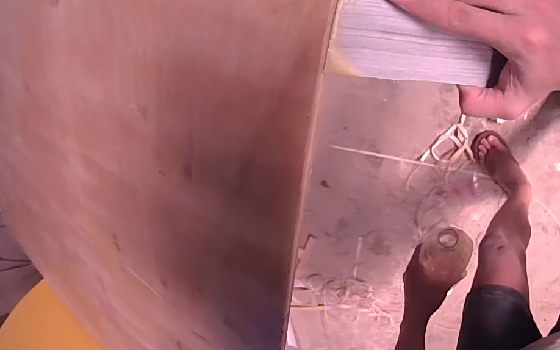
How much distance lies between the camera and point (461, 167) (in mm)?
1023

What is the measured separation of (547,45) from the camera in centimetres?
16.9

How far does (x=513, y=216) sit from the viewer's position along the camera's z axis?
0.72 meters

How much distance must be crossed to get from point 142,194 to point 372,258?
3.840 feet

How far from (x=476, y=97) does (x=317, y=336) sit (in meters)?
1.68

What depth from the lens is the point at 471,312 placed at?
517 mm

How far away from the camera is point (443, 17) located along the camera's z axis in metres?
0.18

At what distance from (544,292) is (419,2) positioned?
127.5 centimetres

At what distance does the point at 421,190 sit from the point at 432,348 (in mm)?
785

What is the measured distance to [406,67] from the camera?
0.21 m

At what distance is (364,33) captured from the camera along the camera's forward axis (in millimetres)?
193

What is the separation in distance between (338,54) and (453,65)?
0.08 meters

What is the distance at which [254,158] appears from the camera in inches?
9.77

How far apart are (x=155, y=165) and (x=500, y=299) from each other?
0.52m

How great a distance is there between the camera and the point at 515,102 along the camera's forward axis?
0.21 meters

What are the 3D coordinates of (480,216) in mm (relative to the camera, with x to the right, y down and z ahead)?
(623, 142, 1064)

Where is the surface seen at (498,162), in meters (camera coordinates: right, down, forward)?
(0.604, -0.025, 0.919)

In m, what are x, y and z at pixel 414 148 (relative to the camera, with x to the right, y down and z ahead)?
(0.407, -0.078, 1.090)
